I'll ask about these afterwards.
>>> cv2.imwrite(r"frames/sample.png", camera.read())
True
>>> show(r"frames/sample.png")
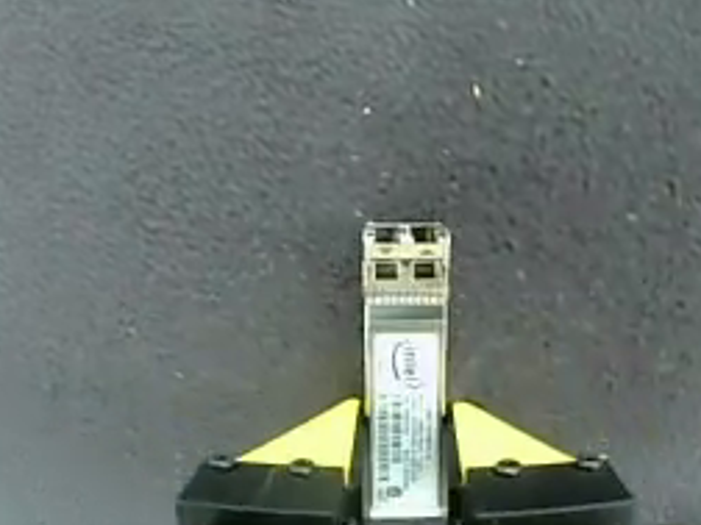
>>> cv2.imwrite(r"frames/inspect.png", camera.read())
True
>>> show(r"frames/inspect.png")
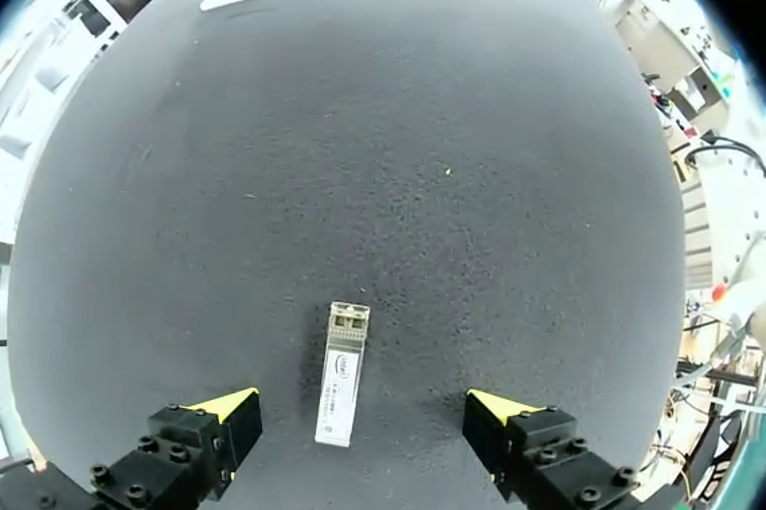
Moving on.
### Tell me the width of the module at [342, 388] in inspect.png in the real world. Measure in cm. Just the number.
1.4

